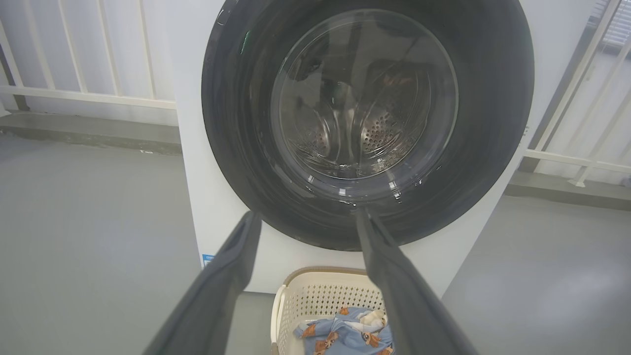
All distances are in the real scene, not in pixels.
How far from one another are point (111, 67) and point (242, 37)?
4.343ft

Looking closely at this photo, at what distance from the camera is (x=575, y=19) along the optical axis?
12.57 inches

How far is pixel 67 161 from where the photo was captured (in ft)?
3.632

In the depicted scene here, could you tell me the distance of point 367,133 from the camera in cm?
44.6

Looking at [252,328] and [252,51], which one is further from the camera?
[252,328]

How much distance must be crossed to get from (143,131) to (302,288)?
1.362 m

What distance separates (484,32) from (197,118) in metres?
0.431

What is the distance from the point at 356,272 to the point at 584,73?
5.307ft

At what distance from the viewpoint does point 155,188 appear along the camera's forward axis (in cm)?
100.4

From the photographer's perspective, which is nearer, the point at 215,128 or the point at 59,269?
the point at 215,128

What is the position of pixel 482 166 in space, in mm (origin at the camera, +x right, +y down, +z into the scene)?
(275, -37, 396)

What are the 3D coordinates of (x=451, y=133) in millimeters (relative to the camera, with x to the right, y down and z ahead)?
(225, -92, 401)

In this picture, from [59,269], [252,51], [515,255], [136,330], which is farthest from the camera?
[515,255]

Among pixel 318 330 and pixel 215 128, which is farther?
pixel 318 330

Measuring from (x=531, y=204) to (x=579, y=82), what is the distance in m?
0.675

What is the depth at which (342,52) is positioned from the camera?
1.192 ft

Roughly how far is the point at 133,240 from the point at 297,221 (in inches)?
23.98

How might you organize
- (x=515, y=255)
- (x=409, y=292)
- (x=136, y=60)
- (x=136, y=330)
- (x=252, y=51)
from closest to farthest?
(x=409, y=292) → (x=252, y=51) → (x=136, y=330) → (x=515, y=255) → (x=136, y=60)

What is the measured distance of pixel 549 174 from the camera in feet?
4.945

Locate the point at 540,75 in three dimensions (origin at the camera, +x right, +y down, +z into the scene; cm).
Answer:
(34.5, -17.6, 35.8)

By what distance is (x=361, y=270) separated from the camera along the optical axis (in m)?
0.547

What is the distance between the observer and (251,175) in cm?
41.6

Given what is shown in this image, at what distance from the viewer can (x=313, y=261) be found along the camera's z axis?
0.544 meters
